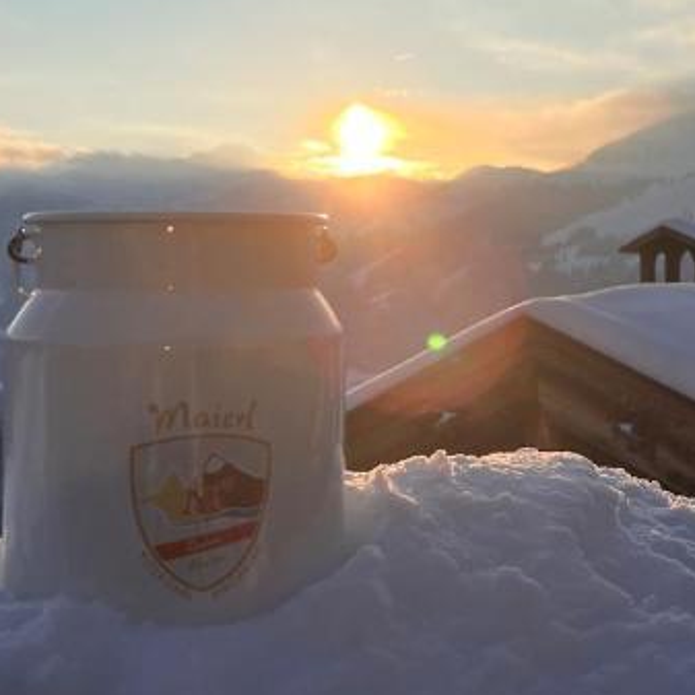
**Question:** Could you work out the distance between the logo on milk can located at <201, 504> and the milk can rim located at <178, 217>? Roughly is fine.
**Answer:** about 0.19 m

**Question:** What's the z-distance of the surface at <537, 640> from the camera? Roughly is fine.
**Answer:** about 0.96 m

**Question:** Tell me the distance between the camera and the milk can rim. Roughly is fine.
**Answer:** about 0.98 m

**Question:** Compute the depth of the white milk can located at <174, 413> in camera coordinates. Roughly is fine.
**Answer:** about 0.93 m

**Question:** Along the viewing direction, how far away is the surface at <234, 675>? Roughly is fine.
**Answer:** about 0.90 m

